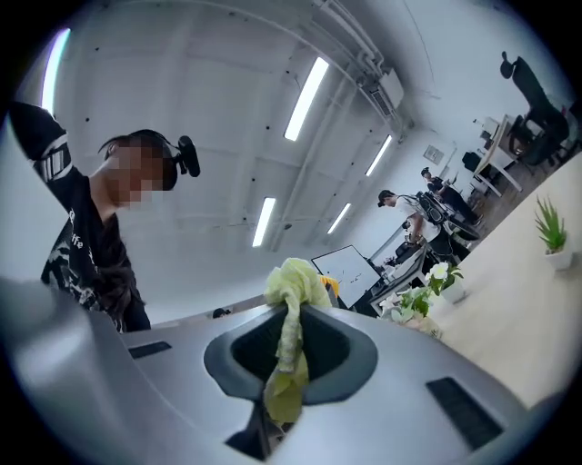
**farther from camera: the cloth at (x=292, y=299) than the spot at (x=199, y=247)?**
No.

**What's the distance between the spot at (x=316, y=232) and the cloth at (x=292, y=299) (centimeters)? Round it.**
It comes to 526 cm.

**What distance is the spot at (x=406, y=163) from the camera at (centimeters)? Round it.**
That's 333 cm.

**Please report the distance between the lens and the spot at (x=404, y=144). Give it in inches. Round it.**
Around 127 in.

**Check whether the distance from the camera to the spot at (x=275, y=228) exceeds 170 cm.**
Yes.

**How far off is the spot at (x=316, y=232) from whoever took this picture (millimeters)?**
5293 mm, roughly.

